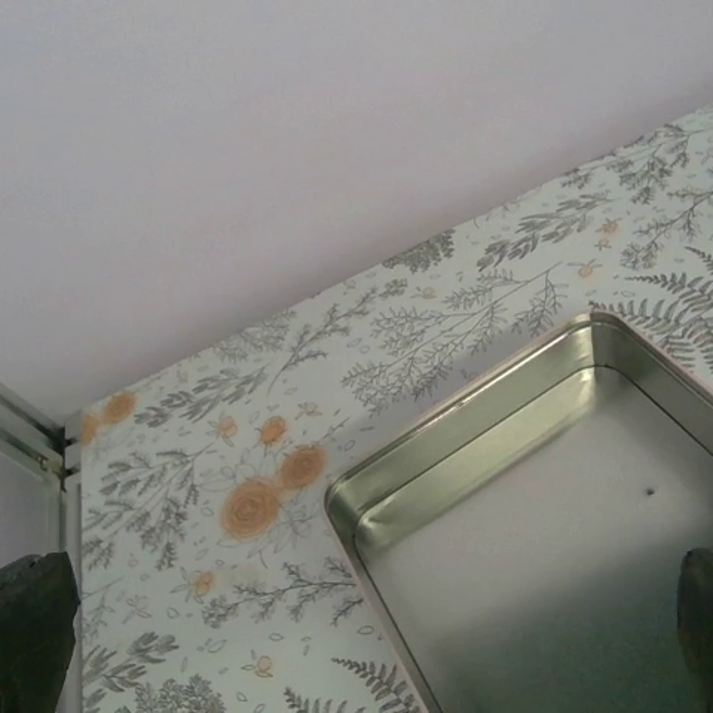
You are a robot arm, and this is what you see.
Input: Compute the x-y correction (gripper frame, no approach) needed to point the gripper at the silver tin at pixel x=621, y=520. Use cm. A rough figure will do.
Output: right: 13, down: 14
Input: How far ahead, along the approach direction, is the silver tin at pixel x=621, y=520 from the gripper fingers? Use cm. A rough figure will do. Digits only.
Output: 19
